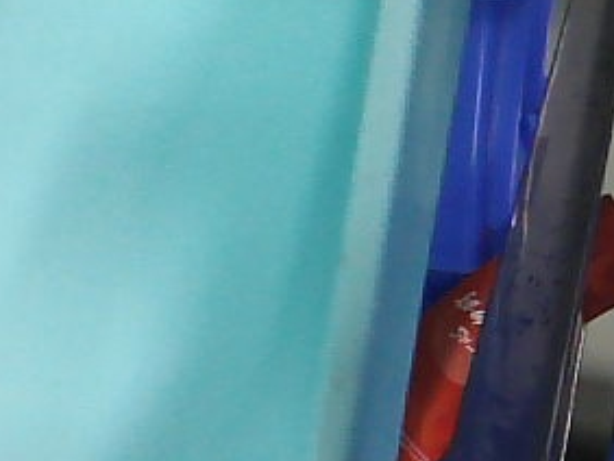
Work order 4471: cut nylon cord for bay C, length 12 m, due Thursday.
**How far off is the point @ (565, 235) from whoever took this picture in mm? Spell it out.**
five hundred seventeen millimetres

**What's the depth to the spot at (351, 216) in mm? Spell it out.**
one hundred forty-four millimetres

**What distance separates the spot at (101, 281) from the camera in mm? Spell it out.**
two hundred nineteen millimetres

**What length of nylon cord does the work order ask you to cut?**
12 m

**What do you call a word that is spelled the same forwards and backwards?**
a palindrome

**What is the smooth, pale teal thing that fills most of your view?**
a flat teal surface or panel, very close up

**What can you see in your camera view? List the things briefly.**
a teal surface, a blue object, a red wrapper-like item, a dark slanting strip

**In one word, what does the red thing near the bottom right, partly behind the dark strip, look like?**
wrapper

